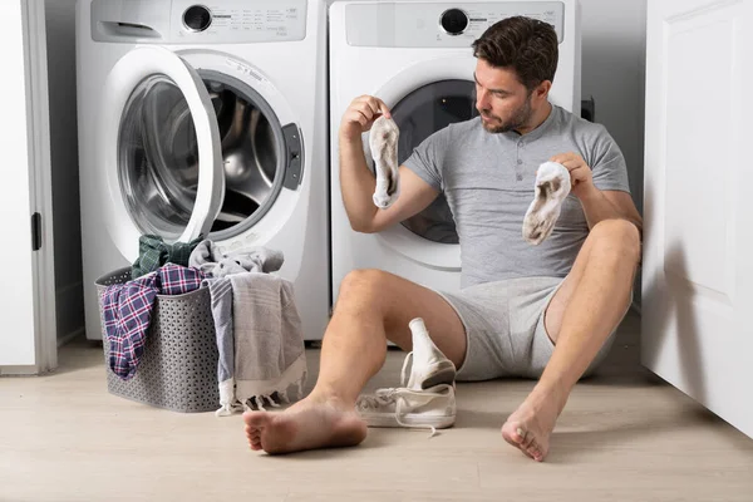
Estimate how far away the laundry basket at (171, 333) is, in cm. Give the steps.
Edges: (129, 267), (129, 399)
Physical span parallel to the image plane ≈ 23.8 cm
Span in pixels = 399 − 267 = 132 px
Focal length ≈ 1020 px
Distance = focal length × physical span ÷ span in pixels = 1020 × 23.8 ÷ 132 = 183.9 cm
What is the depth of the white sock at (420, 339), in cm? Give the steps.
Edges: (419, 317), (422, 361)
Physical span parallel to the image plane ≈ 7.4 cm
Span in pixels = √((422 − 419)² + (361 − 317)²) = 44 px
Distance = focal length × physical span ÷ span in pixels = 1020 × 7.4 ÷ 44 = 171.5 cm
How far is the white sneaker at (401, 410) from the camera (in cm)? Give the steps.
Edges: (360, 414), (456, 409)
Physical span parallel to the image plane ≈ 16.2 cm
Span in pixels = √((456 − 360)² + (414 − 409)²) = 96 px
Distance = focal length × physical span ÷ span in pixels = 1020 × 16.2 ÷ 96 = 172.1 cm
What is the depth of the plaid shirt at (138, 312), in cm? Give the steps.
Edges: (196, 268), (116, 375)
Physical span parallel to the image plane ≈ 24.0 cm
Span in pixels = √((196 − 116)² + (375 − 268)²) = 134 px
Distance = focal length × physical span ÷ span in pixels = 1020 × 24.0 ÷ 134 = 182.7 cm
